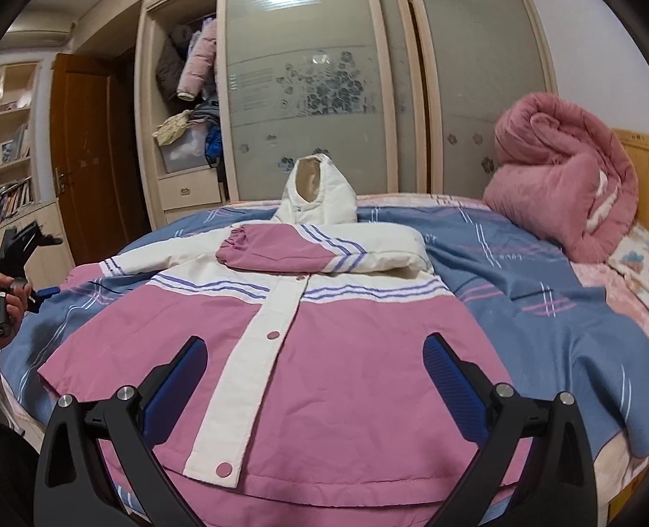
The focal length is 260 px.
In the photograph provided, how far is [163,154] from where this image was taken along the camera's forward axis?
1241 millimetres

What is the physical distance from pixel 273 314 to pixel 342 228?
0.270 m

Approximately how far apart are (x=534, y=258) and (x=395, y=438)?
559 millimetres

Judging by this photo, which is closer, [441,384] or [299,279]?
[441,384]

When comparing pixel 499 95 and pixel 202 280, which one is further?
pixel 499 95

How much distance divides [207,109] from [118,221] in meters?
1.418

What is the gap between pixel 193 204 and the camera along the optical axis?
1.333 m

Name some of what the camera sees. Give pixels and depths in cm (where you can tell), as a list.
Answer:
- rolled pink quilt [561,173]
- wooden door [84,156]
- blue plaid sheet [531,292]: 32.5 cm

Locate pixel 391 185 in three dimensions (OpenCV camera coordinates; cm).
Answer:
(31.4, -36.6, 115.1)

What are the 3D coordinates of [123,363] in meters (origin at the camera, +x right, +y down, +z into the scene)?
(-0.238, 0.119, 0.223)

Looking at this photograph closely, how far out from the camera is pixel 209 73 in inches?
41.84

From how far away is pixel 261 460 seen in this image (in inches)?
6.17

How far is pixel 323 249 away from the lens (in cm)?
46.5

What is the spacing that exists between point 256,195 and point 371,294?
102.6cm

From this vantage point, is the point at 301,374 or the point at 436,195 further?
the point at 436,195

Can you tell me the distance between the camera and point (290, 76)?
3.185 ft

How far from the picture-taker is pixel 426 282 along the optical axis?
0.378 meters

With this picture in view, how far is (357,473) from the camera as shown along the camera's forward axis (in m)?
0.143
